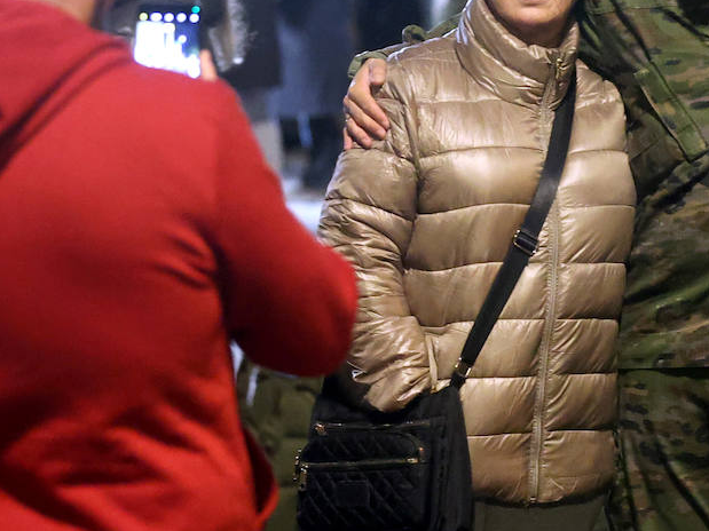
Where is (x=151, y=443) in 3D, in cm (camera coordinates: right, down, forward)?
(-25, 22, 233)

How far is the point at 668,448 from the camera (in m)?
3.88

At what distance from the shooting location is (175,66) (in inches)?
123

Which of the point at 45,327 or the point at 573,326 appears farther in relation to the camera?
the point at 573,326

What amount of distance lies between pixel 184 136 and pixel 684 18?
1876mm

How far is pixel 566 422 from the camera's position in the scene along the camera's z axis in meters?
3.73

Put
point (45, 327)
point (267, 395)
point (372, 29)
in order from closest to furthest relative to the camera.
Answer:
point (45, 327) → point (267, 395) → point (372, 29)

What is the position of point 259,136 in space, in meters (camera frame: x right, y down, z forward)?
(-0.44, -0.60, 8.54)

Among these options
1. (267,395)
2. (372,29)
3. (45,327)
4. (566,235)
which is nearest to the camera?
(45,327)

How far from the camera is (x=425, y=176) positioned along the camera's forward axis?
370 centimetres

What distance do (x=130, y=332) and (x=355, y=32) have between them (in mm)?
9411

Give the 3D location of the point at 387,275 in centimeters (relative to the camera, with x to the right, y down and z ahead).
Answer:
(7, 2, 369)

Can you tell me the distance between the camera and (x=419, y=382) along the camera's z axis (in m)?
3.63

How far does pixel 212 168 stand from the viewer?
2268mm

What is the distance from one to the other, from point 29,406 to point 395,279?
150 cm

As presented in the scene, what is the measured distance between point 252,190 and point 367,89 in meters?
1.51

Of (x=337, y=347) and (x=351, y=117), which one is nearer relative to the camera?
(x=337, y=347)

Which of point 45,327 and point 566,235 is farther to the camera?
point 566,235

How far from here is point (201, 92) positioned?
2.32 m

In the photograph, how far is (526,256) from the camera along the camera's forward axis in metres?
3.66

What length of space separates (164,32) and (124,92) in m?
0.96

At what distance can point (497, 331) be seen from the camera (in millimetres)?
3691

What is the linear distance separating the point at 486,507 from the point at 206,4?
215 centimetres
